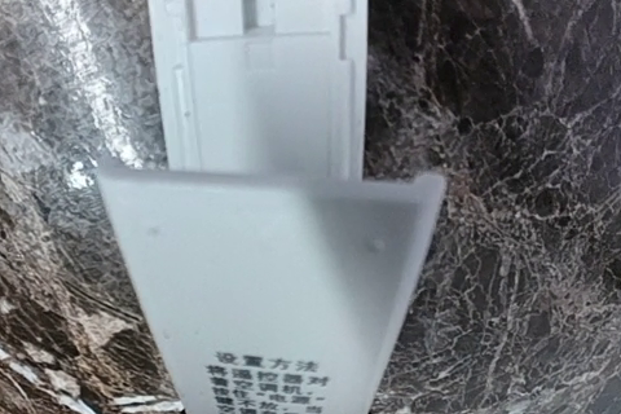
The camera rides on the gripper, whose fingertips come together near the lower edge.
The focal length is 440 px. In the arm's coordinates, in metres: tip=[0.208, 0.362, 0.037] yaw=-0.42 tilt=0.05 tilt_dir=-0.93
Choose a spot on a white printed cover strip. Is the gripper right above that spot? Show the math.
White printed cover strip: pixel (273, 290)
Going straight down, the gripper lands at: (274, 412)
Error right in the image: about 0.000 m
Error up in the image: about 0.059 m
Image right, in the arm's axes = (cos(yaw), sin(yaw)) = (cos(-0.42), sin(-0.42)) = (0.913, -0.408)
Image up, in the arm's axes = (-sin(yaw), cos(yaw)) = (0.408, 0.913)
Move = error right * image right + error up * image up = 0.000 * (0.913, -0.408) + 0.059 * (0.408, 0.913) = (0.024, 0.054) m
New position = tip + move = (0.208, 0.362) + (0.024, 0.054) = (0.232, 0.416) m
Length of the move = sqrt(0.024^2 + 0.054^2) = 0.059 m
Lined up (within 0.02 m)? 0.059 >= 0.02, so no
